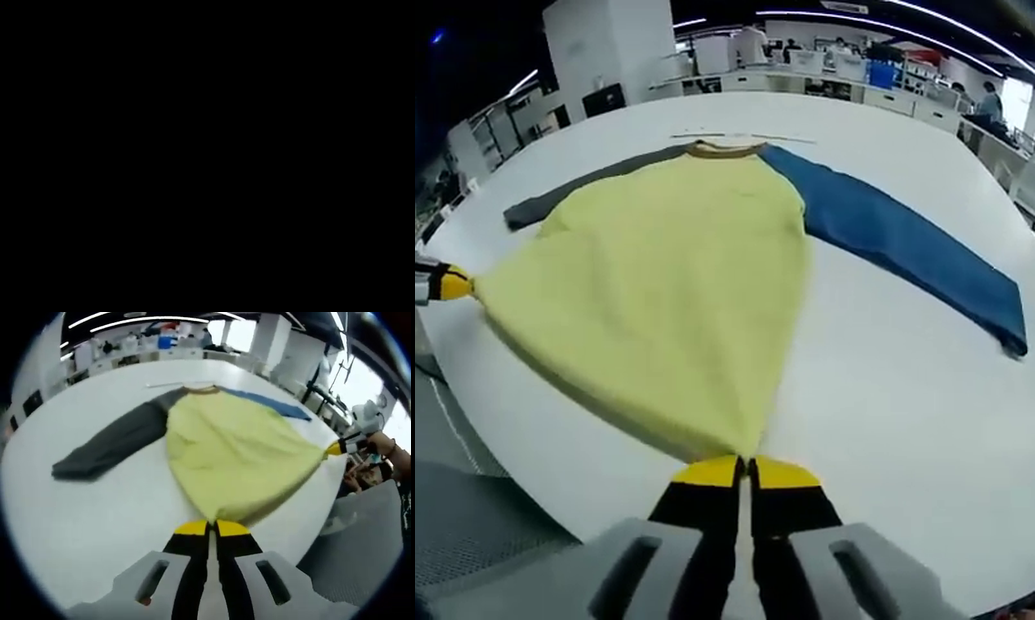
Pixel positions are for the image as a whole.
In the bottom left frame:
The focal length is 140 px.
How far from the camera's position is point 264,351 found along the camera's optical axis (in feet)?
9.105

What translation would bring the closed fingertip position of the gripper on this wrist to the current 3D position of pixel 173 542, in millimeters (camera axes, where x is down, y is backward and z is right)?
(0, 51, -21)

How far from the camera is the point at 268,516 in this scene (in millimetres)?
166

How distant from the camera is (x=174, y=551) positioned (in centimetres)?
6.5

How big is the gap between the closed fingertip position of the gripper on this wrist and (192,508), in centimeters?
4.0

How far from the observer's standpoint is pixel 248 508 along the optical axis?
149mm

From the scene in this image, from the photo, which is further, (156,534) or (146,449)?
(146,449)

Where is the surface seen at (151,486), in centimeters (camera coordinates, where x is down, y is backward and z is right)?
(3.2, -16.7, -7.8)

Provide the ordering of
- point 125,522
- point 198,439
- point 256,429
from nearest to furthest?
point 125,522 < point 198,439 < point 256,429

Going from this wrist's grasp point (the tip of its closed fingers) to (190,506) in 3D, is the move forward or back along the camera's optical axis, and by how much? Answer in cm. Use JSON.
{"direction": "forward", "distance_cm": 3.6}

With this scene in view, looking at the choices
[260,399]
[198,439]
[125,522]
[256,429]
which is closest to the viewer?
[125,522]

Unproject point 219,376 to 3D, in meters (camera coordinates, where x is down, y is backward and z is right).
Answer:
(-0.408, -0.551, 0.040)

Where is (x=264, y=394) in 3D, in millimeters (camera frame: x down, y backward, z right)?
(-290, -495, 226)

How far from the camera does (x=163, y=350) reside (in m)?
1.477

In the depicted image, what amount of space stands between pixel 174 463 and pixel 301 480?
22.8cm

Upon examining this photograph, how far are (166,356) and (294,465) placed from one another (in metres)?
2.330

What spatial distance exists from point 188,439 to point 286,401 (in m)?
0.562

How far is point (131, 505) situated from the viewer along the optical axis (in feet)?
0.475

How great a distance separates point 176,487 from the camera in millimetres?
174

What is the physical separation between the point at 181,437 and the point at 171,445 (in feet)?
0.080

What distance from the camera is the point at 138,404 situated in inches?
11.50

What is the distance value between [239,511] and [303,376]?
15.999 ft

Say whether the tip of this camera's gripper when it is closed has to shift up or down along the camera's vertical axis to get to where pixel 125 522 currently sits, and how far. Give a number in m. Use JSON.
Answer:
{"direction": "down", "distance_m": 0.021}

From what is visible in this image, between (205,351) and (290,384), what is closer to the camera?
(205,351)

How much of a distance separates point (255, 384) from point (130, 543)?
73.9 cm

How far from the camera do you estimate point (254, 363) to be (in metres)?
2.001
